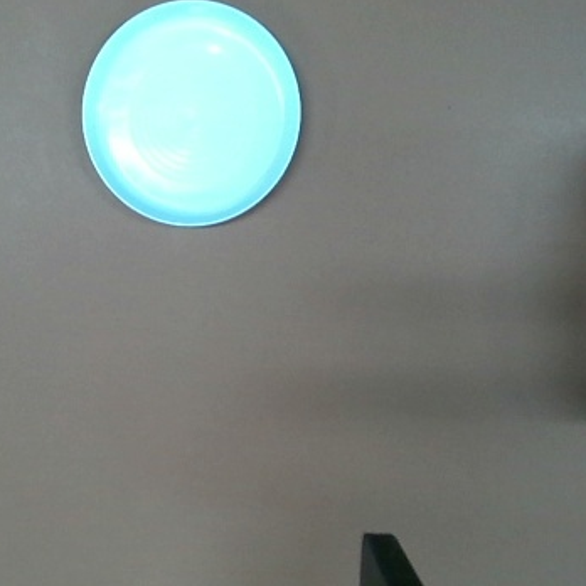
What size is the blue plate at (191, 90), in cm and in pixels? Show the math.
Physical span ≈ 18.4 cm
Opposite edges: (191, 0), (191, 224)
Apparent span = 224 - 0 = 224 px
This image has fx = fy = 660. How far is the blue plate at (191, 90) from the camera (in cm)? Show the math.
Distance = focal length × physical span / apparent span = 660 × 18.4 / 224 = 54.2 cm
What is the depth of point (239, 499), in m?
0.62
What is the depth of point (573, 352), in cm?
58.1
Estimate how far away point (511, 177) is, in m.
0.56
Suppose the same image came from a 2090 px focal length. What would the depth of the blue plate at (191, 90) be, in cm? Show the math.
Distance = focal length × physical span / apparent span = 2090 × 18.4 / 224 = 171.7 cm
